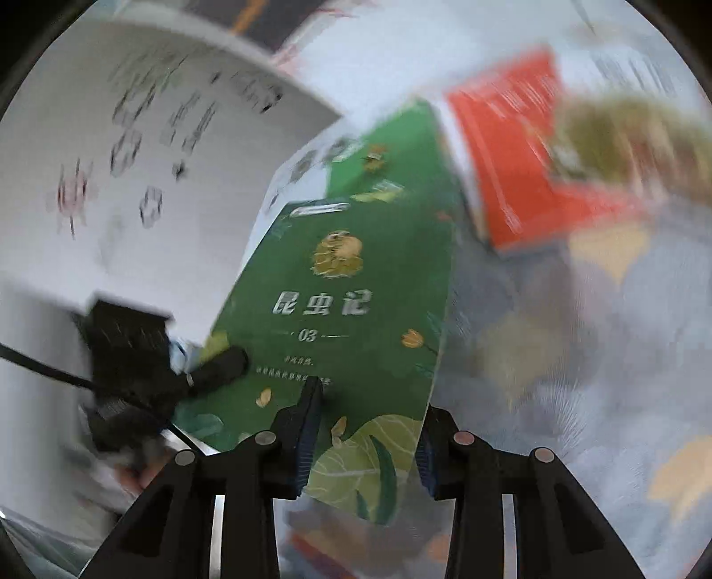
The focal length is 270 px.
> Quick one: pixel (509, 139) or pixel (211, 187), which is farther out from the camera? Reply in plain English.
Pixel (211, 187) is the more distant one.
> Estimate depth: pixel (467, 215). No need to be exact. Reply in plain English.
Estimated at 19 centimeters.
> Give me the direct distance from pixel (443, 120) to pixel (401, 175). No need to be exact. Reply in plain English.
Looks like 9 centimeters.
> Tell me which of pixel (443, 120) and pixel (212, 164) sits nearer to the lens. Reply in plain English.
Pixel (443, 120) is in front.
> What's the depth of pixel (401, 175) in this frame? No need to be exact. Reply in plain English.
About 23 centimeters from the camera.
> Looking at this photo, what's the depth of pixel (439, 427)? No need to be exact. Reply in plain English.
8 centimeters from the camera.
